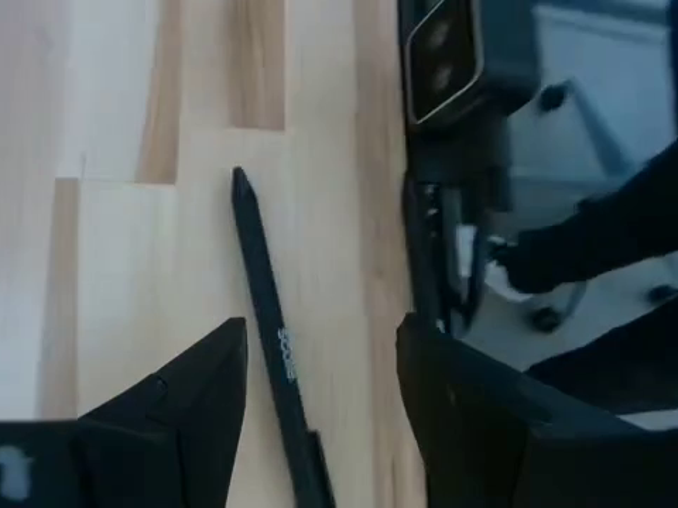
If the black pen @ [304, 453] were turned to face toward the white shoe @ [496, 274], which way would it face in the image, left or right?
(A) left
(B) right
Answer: B
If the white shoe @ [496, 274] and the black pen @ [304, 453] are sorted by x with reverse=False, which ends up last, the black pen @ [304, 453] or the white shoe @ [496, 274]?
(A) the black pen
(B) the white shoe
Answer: B
